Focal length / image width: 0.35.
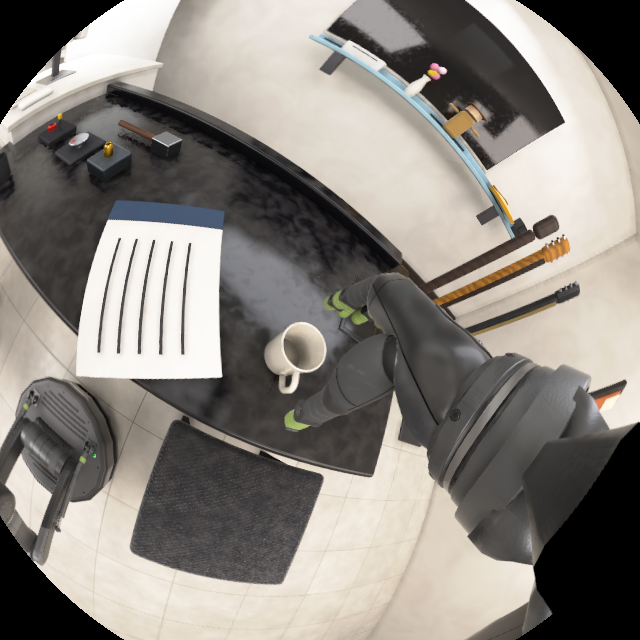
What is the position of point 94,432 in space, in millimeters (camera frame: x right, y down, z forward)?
(-840, 419, 461)

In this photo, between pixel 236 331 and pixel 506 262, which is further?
pixel 506 262

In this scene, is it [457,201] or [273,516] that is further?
[457,201]

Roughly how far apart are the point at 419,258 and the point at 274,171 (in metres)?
2.056

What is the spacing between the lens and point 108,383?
0.710 metres

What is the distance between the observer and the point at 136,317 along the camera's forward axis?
0.993 ft

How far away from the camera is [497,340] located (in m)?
2.001

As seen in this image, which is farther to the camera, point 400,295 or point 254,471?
point 254,471

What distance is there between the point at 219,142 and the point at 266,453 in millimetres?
1340

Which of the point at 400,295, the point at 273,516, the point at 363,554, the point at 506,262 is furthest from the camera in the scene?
the point at 506,262

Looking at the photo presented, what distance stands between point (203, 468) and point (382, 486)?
4.855 ft

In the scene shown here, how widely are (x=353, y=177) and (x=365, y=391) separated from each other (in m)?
2.142

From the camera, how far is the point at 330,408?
0.394 feet

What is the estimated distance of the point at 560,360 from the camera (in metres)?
1.221

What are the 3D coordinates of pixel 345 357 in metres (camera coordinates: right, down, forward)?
(0.013, 0.019, 0.111)

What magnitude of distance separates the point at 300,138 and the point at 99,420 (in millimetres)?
2357

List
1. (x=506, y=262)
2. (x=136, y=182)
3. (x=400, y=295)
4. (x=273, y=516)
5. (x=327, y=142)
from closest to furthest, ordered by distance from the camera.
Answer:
(x=400, y=295)
(x=136, y=182)
(x=273, y=516)
(x=327, y=142)
(x=506, y=262)

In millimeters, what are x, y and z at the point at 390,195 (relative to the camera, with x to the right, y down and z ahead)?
(646, -1141, 1789)

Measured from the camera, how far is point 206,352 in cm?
36.1

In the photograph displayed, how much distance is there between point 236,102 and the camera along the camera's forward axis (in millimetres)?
1298

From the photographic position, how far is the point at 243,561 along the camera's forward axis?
15.12 inches

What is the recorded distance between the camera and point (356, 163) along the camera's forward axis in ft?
5.366

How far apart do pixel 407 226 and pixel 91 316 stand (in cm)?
233.6
